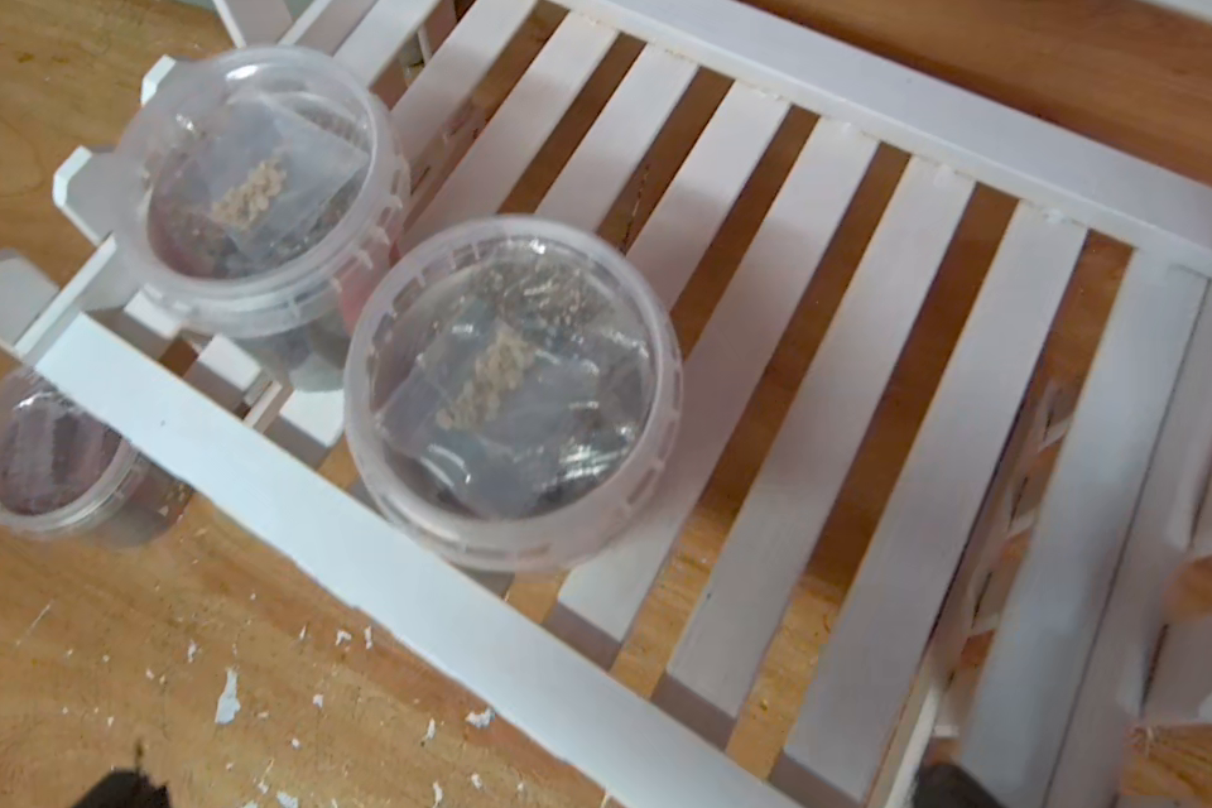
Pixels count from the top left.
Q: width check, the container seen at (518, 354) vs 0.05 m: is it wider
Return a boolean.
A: True
